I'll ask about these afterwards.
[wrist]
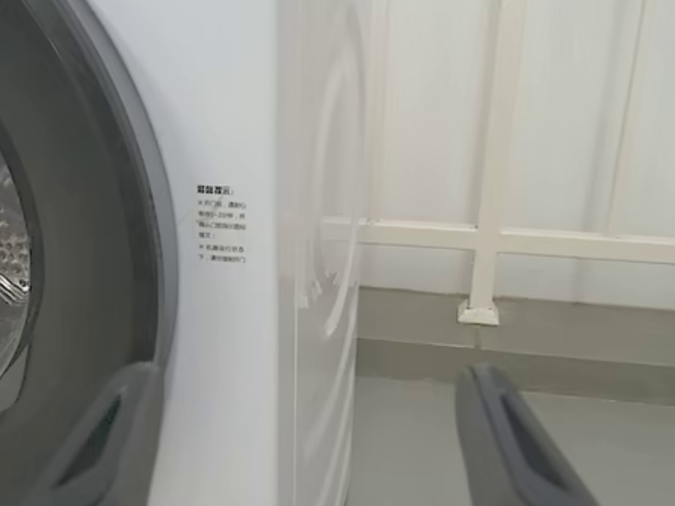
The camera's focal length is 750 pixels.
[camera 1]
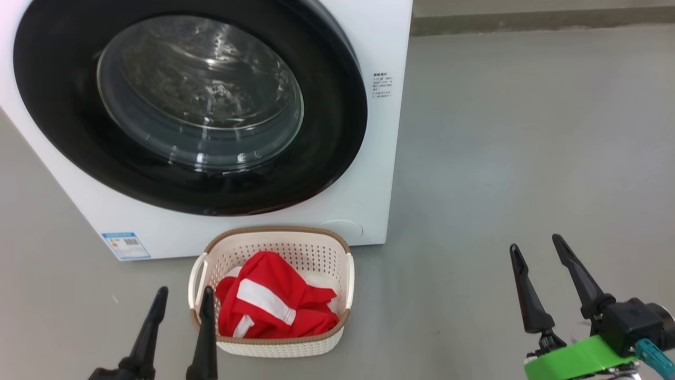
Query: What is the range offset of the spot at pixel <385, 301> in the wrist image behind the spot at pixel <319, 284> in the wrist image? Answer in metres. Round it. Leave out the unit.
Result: 0.8
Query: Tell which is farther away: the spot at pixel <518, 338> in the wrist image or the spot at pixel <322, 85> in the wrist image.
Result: spot at pixel <518, 338> in the wrist image
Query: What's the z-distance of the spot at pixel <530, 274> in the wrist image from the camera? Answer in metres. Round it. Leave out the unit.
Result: 1.4
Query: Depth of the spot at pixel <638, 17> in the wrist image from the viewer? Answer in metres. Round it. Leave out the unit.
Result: 1.2
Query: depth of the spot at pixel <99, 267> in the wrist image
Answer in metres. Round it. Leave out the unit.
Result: 0.4
